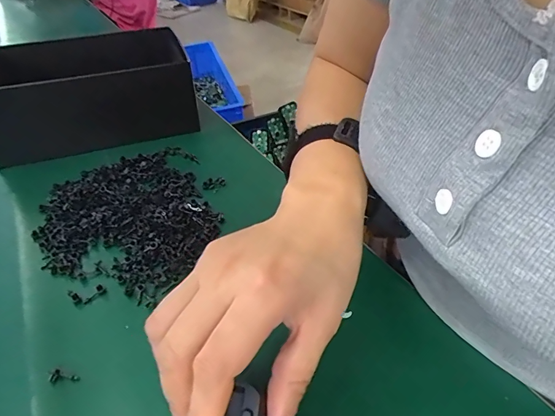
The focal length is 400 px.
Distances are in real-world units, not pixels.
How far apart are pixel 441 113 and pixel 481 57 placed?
0.091ft

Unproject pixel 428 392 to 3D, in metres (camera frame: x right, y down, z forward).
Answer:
(0.090, 0.111, 0.242)

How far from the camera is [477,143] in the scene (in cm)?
17.0

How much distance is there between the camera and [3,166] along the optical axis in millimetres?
433

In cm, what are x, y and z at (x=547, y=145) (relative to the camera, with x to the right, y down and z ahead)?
(10.2, -2.4, 15.3)

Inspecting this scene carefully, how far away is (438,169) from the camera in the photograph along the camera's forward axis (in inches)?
7.40

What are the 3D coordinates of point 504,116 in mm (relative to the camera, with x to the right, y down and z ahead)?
(90, -36, 160)

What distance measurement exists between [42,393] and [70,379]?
0.01 m

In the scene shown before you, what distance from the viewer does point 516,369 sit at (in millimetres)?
232

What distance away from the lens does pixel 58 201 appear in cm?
37.0

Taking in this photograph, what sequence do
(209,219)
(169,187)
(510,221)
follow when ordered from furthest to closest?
(169,187)
(209,219)
(510,221)

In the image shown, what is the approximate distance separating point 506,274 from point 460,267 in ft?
0.07

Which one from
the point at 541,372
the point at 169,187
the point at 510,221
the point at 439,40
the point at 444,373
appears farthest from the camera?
the point at 169,187

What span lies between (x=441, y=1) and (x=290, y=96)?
2.50 metres

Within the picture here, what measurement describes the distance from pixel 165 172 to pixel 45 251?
5.33 inches

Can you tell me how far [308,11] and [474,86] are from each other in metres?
2.63

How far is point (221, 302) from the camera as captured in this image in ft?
0.59

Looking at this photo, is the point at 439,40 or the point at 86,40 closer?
the point at 439,40

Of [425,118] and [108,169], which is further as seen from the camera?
[108,169]

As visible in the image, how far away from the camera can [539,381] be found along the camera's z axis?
8.80 inches

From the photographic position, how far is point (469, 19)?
172 millimetres

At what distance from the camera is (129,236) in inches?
13.20

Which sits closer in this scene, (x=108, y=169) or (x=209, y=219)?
(x=209, y=219)
